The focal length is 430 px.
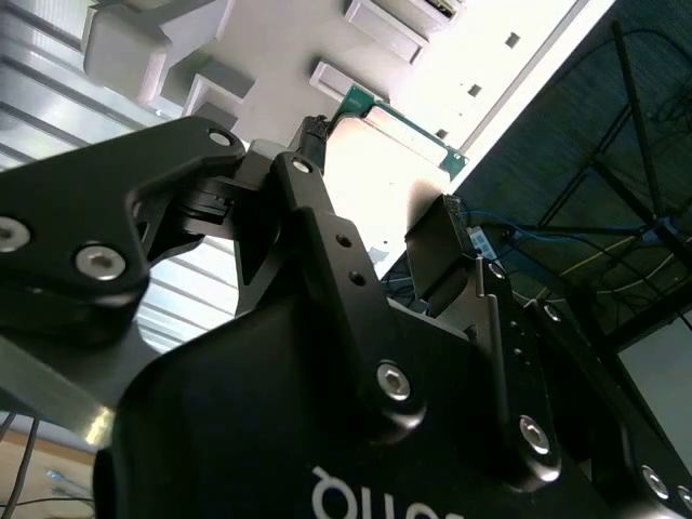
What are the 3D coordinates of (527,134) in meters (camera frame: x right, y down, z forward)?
(0.500, -0.337, 1.163)

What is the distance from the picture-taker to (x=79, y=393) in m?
0.059

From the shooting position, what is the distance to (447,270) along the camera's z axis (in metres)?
0.137

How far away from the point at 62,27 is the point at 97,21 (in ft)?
0.600

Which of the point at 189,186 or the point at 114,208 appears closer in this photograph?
the point at 114,208

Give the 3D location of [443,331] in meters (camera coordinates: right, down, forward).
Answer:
(0.023, 0.017, 0.098)

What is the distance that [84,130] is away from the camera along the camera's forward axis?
346 mm

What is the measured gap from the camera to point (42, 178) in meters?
0.070

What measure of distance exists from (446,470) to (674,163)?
4.911ft

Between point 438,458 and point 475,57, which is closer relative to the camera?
point 438,458

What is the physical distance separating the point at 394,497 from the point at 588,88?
128.3 centimetres

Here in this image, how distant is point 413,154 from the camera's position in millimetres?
141

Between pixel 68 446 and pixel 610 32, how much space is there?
1.578 m

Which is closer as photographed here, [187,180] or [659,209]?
[187,180]

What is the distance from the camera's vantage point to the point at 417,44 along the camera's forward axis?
28.2cm

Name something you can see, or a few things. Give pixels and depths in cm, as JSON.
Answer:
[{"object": "cpu", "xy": [395, 162], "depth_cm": 14.3}]

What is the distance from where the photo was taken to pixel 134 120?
0.340 metres

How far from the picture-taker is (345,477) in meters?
0.060
